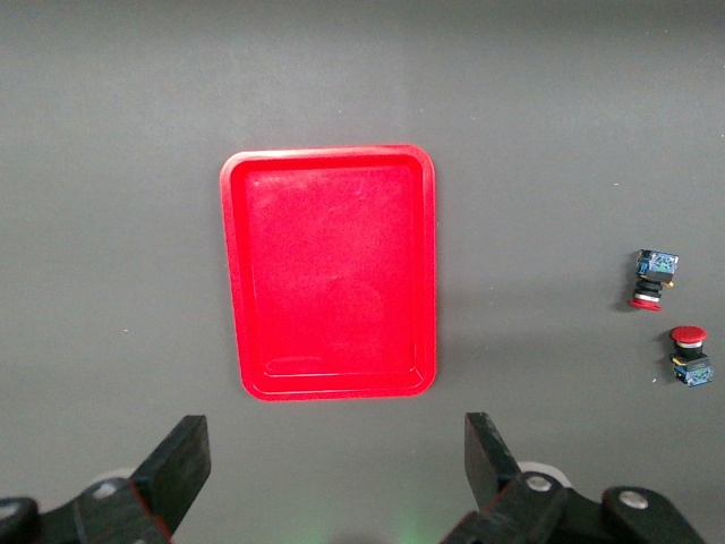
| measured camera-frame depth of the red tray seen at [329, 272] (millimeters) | 592 |
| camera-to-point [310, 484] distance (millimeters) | 662 |
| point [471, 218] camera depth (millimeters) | 578 |
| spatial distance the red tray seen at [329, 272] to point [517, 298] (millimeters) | 260 |
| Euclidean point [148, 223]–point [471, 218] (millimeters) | 425 |
